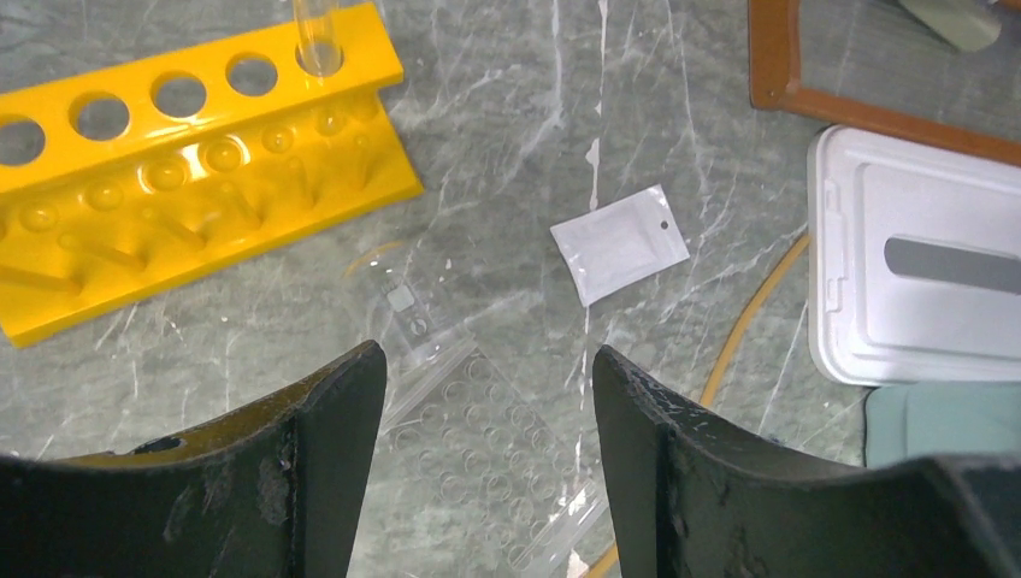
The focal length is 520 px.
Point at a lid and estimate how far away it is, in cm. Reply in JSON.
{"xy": [913, 204], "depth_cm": 44.0}
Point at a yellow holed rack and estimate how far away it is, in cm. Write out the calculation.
Pixel: (136, 210)
Edge pixels: (165, 55), (219, 267)
Size in the image = √((219 − 165)² + (267 − 55)²) = 219 px
Actual size ≈ 11.4 cm
Distance = focal length × actual size / size in the image = 520 × 11.4 / 219 = 27.1 cm
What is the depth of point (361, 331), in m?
0.32
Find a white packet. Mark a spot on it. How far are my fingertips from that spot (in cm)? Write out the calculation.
Where the fingertips would meet: at (487, 353), depth ≈ 14.9 cm
White packet: at (621, 241), depth ≈ 37.1 cm
Ahead = object depth − fingertip depth = 37.1 − 14.9 = 22.2 cm
Right of the fingertips ≈ 8.6 cm
Down from the fingertips ≈ -5.4 cm
Total distance = √(ahead² + right² + down²) = √(22.2² + 8.6² + (-5.4)²) = 24.4 cm
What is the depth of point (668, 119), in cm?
40.1
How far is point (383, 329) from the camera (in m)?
0.33
